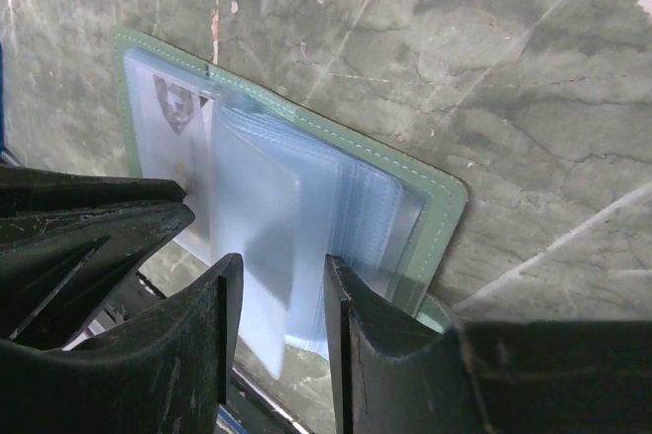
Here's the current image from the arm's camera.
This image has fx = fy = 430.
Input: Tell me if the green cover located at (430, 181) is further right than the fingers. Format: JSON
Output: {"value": true}
